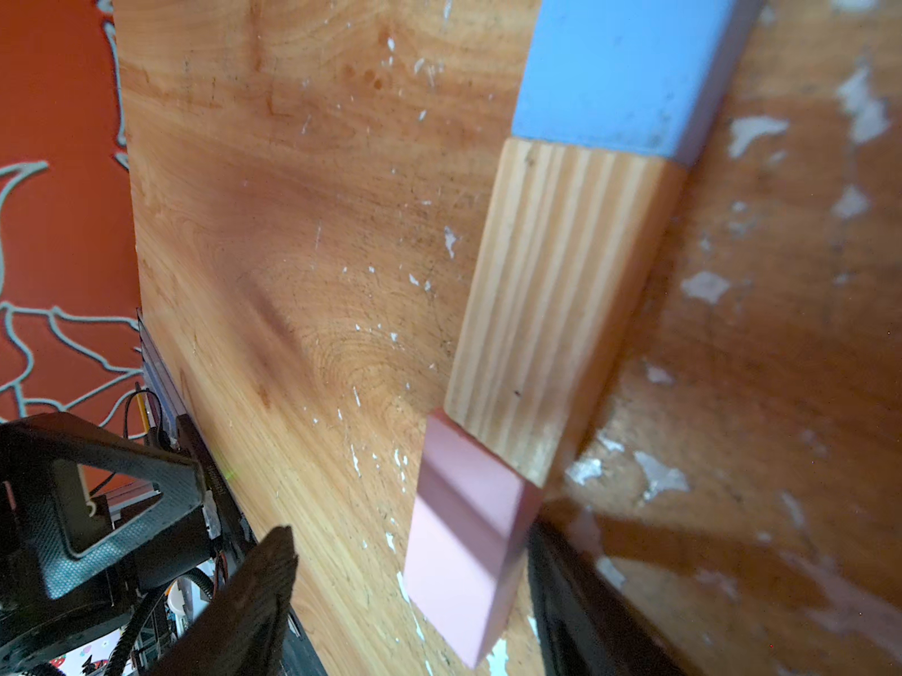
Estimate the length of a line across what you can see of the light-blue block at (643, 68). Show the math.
True size ≈ 3.1 cm
Edges: (530, 50), (728, 83)
Size in the image = √((728 − 530)² + (83 − 50)²) = 201 px
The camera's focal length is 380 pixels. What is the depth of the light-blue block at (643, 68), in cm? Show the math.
Depth = focal length × true size / size in the image = 380 × 3.1 / 201 = 5.9 cm
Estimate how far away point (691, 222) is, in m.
0.067
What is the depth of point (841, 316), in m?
0.056
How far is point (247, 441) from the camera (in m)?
0.254
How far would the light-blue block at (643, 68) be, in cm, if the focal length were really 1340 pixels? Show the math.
Depth = focal length × true size / size in the image = 1340 × 3.1 / 201 = 20.7 cm
